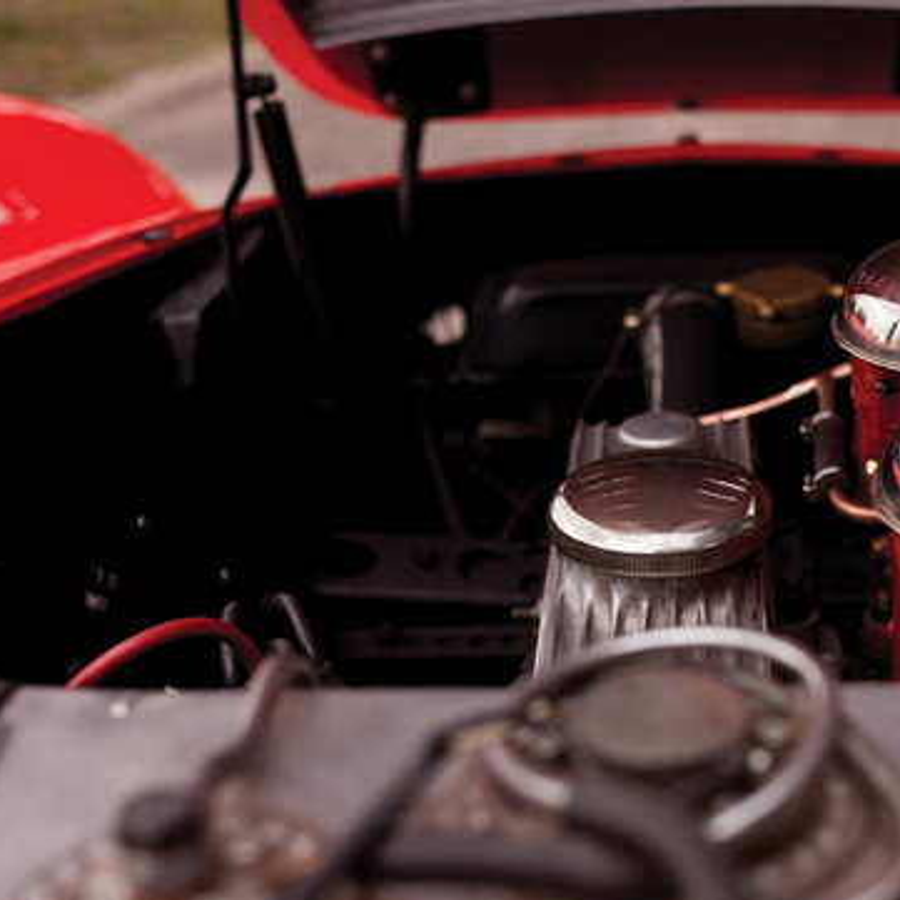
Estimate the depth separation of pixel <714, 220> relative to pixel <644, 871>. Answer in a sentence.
Pixel <714, 220> is 68.9cm farther back.
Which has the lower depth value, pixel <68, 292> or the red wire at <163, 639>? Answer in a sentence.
Pretty sure it's the red wire at <163, 639>.
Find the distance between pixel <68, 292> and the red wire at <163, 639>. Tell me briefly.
Around 27.0cm, point to point.
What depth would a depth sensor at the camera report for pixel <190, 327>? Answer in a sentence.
The depth is 81.5cm.
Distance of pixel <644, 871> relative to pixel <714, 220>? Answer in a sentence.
The distance is about 76.4cm.
